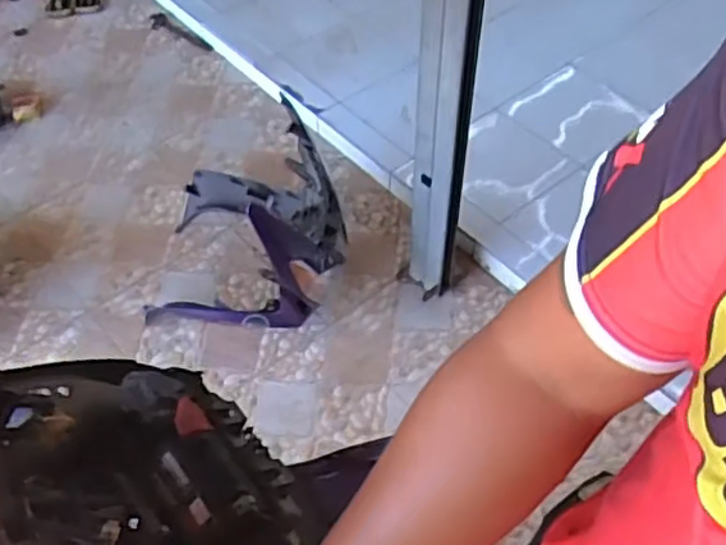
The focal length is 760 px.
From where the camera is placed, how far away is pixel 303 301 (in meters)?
1.591

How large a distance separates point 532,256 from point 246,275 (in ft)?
2.242

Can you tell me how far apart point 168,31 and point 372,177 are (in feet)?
3.159

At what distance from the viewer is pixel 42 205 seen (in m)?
1.967

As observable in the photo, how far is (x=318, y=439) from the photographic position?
1.542 m

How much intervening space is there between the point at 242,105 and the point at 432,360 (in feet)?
3.302

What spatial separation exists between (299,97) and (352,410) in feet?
3.153

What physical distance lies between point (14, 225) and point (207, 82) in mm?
719

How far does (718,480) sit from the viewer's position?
0.948ft

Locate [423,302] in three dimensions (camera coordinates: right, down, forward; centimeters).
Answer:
(13.6, 6.8, 171.5)

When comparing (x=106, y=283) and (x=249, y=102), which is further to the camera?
(x=249, y=102)

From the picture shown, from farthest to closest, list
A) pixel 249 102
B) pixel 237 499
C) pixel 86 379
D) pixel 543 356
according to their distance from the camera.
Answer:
1. pixel 249 102
2. pixel 86 379
3. pixel 237 499
4. pixel 543 356

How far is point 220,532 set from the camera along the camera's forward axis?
2.070 ft

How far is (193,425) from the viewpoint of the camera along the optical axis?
662 millimetres

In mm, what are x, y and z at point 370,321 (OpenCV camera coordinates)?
(15, 111, 1709)

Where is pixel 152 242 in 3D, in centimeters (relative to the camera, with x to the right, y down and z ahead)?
(-52.6, -7.5, 187.6)

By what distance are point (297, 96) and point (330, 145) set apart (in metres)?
0.169

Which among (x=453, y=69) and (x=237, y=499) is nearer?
(x=237, y=499)

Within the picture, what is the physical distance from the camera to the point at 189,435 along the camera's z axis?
2.157ft

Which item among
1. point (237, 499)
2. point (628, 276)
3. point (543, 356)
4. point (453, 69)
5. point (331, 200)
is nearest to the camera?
point (628, 276)

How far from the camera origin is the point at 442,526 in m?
0.428

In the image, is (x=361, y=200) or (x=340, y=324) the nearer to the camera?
(x=340, y=324)

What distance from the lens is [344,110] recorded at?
2.078m
